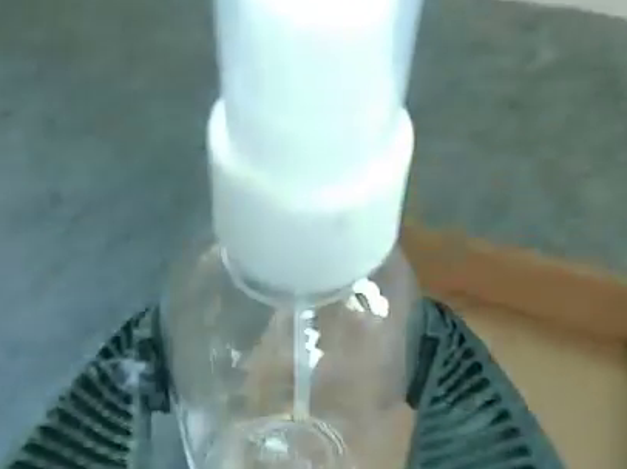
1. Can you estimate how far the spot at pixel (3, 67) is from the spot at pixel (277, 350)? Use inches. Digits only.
13.4
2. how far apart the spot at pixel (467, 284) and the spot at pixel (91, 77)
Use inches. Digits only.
9.0
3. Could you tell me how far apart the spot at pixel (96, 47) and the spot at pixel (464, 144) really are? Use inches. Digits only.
8.2
